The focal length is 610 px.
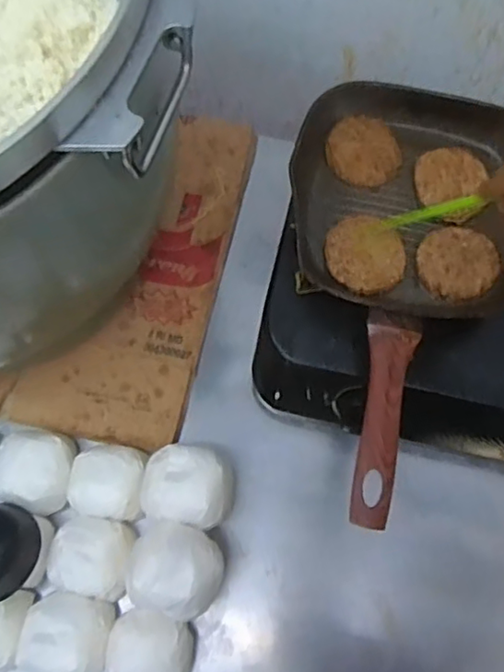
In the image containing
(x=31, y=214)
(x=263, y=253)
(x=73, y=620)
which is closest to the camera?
(x=31, y=214)

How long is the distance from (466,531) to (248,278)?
377 millimetres

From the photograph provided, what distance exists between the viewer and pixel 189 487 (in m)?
0.582

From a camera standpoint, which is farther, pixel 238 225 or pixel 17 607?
pixel 238 225

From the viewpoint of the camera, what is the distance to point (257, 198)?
76.8 centimetres

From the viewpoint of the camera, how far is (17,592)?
2.009 feet

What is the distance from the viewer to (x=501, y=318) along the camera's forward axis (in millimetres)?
597

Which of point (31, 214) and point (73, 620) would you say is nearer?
point (31, 214)

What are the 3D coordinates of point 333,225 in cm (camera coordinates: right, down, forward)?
(8.0, -10.8, 59.9)

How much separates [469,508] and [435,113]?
426 millimetres

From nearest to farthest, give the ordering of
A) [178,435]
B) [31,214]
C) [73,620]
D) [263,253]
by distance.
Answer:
1. [31,214]
2. [73,620]
3. [178,435]
4. [263,253]

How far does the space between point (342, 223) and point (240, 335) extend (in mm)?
196

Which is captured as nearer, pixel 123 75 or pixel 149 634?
pixel 123 75

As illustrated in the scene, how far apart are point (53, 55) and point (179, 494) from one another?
16.98 inches

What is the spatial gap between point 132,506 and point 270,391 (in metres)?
0.181

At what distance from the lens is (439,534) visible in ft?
2.167

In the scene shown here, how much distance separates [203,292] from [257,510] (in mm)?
259

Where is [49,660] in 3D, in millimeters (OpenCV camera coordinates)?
(-184, 295, 574)

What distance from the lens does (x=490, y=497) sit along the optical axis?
68.1 cm

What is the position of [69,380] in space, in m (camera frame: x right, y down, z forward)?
(-0.205, 0.050, 0.702)

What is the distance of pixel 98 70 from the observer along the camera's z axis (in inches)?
14.60

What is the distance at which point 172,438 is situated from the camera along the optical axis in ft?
2.217

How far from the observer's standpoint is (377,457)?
0.502 metres
